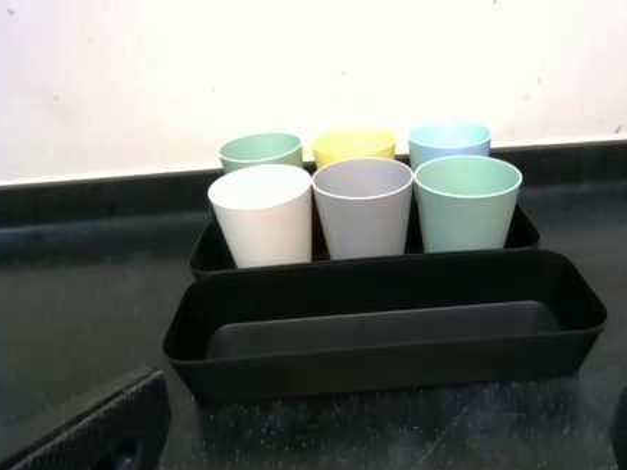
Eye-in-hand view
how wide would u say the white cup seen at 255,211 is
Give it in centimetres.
Looks like 7.1 centimetres.

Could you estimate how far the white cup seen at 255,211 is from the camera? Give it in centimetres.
I'd estimate 33.6 centimetres.

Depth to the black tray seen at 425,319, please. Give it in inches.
Depth: 14.0 inches.

